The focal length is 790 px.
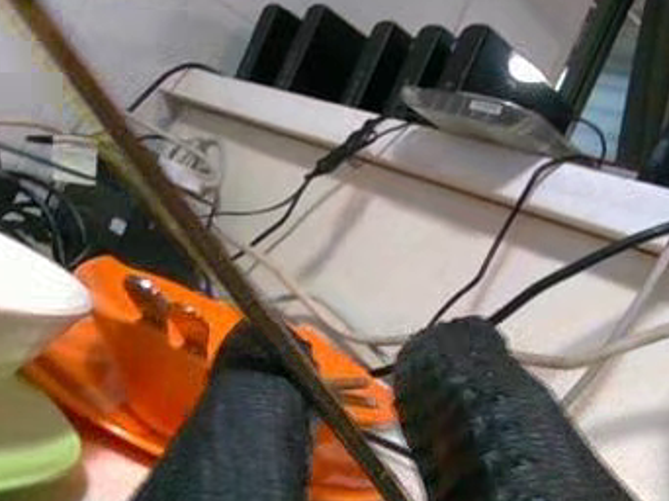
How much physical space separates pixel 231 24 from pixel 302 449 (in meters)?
0.973

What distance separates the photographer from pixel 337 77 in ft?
2.910

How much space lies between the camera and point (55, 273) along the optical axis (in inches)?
13.73

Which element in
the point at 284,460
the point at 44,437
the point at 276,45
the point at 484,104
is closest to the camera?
the point at 284,460

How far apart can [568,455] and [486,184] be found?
55.1 centimetres

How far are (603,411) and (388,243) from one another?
0.244 m

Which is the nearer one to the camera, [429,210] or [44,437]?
[44,437]

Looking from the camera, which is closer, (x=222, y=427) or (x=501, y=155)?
(x=222, y=427)

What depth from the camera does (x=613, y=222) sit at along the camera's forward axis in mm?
525

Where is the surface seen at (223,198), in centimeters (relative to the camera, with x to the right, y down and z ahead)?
(-12.2, -5.6, 86.3)

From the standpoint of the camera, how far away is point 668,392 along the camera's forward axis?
497 millimetres

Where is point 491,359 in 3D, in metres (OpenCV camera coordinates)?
(0.017, 0.012, 0.087)

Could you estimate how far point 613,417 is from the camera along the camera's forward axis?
51.6cm

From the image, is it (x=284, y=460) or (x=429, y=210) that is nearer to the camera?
(x=284, y=460)

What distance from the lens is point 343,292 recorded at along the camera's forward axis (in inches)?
28.15

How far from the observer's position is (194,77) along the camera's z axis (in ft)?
3.026

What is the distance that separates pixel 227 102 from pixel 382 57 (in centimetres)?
17.6

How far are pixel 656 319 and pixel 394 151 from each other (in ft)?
0.882

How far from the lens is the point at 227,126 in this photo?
889 millimetres

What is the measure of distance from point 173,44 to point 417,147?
1.383 feet

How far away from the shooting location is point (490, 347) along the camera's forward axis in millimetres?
90

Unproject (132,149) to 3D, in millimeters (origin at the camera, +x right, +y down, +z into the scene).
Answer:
(-26, -13, 101)

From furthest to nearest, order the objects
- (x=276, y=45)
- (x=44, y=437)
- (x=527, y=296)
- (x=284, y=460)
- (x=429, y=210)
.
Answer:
(x=276, y=45), (x=429, y=210), (x=527, y=296), (x=44, y=437), (x=284, y=460)
